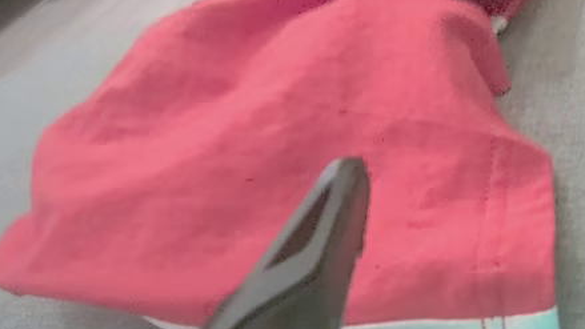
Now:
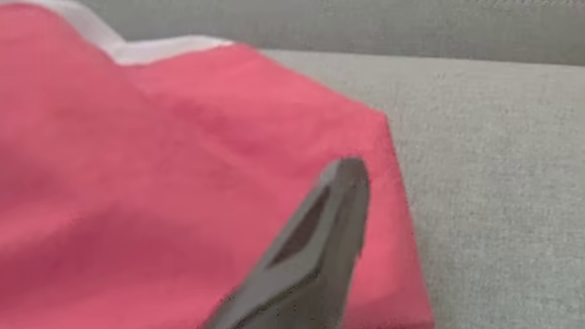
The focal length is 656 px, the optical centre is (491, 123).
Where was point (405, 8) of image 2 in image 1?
out of view
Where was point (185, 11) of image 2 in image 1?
out of view
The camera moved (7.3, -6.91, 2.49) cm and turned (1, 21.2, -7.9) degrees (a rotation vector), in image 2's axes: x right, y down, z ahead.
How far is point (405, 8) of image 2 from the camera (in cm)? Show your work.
Same point in image 1: out of view, so can't triangulate
Estimated depth ≈ 48.6 cm
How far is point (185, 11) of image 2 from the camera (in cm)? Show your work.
Same point in image 1: out of view, so can't triangulate
Estimated depth ≈ 48.7 cm
